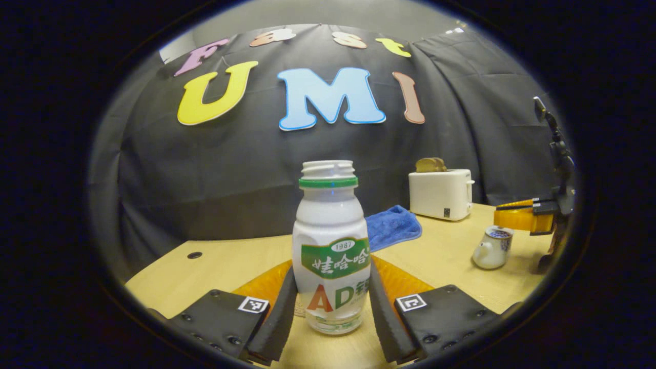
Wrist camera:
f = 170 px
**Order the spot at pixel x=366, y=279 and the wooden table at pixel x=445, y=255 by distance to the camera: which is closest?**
The spot at pixel x=366, y=279 sits closer.

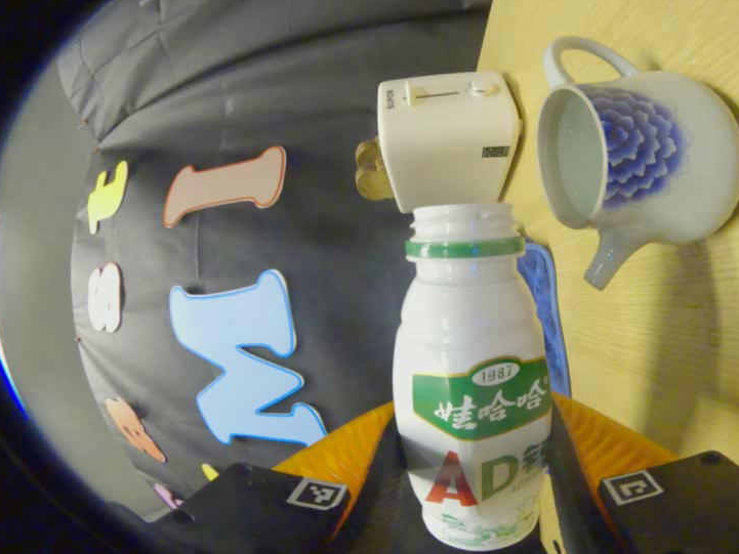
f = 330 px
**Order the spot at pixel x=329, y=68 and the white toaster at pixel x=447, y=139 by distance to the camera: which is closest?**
The white toaster at pixel x=447, y=139 sits closer.

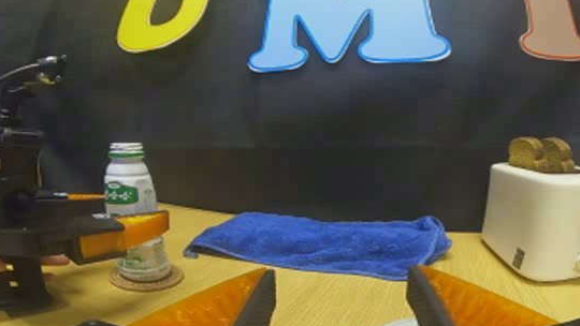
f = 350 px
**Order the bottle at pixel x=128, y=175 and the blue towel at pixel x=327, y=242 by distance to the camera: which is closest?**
The bottle sits closer.

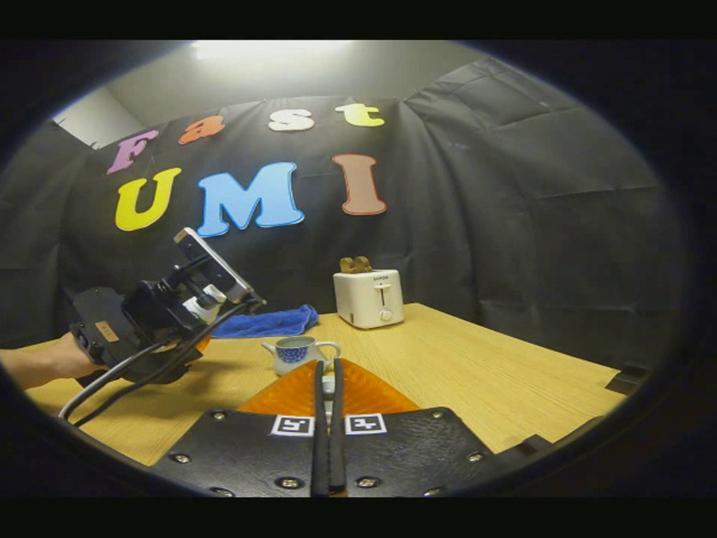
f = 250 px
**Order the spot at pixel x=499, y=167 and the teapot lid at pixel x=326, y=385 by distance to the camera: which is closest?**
The teapot lid at pixel x=326, y=385 sits closer.

